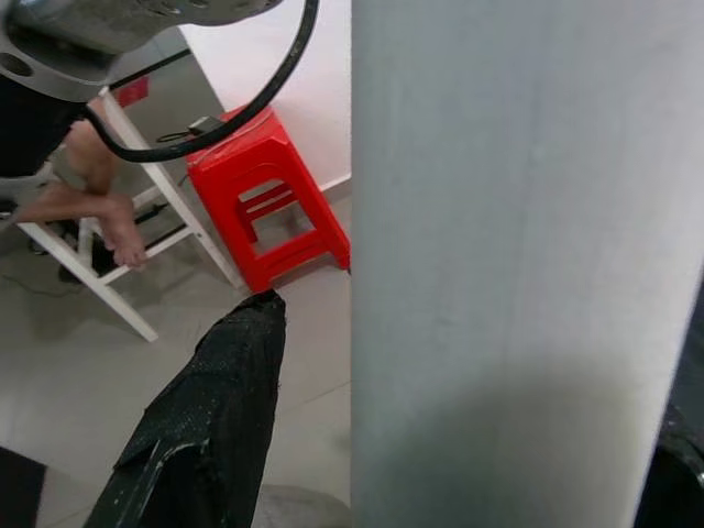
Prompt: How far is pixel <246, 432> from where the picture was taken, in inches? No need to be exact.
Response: 3 inches

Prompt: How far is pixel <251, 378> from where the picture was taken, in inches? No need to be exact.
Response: 3 inches

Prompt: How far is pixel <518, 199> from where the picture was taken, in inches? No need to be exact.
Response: 2 inches

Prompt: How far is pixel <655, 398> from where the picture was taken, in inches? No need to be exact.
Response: 2 inches

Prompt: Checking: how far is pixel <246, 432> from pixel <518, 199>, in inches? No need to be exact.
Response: 2 inches

